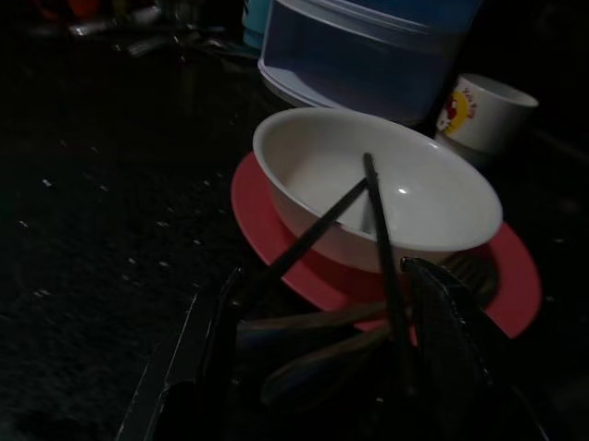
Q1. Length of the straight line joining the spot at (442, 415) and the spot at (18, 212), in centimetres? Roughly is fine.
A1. 21

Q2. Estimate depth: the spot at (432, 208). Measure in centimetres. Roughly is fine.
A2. 26

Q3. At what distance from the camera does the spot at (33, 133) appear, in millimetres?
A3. 255

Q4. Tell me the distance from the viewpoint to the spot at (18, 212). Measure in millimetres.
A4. 195

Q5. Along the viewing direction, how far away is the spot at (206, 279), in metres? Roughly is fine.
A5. 0.19

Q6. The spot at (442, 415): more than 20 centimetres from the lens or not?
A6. No

